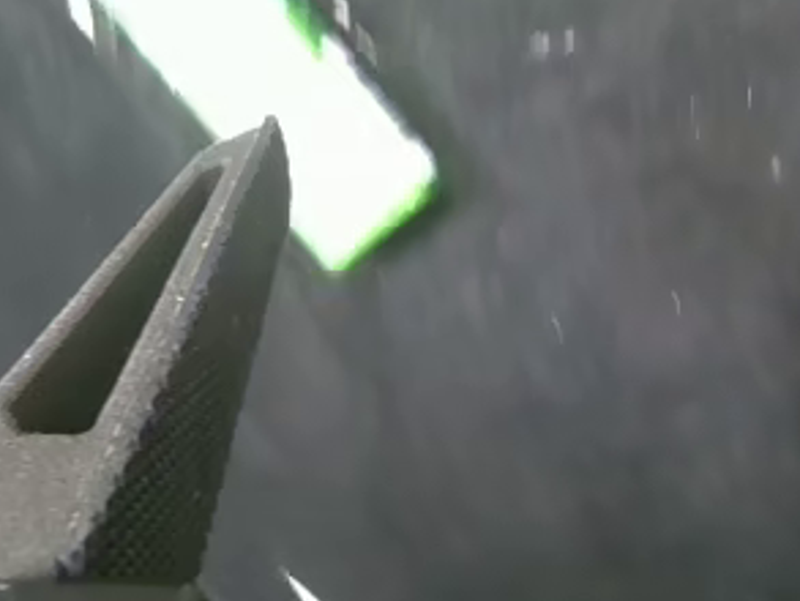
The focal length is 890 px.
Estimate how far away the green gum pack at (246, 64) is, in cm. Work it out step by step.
Actual size: about 3.2 cm
Edges: (191, 111), (312, 9)
Apparent size = sqrt((312 - 191)^2 + (111 - 9)^2) = 158 px
Distance from the camera = focal length * actual size / apparent size = 890 * 3.2 / 158 = 18.0 cm
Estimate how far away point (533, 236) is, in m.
0.19
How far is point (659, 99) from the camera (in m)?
0.18
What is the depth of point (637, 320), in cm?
19.1
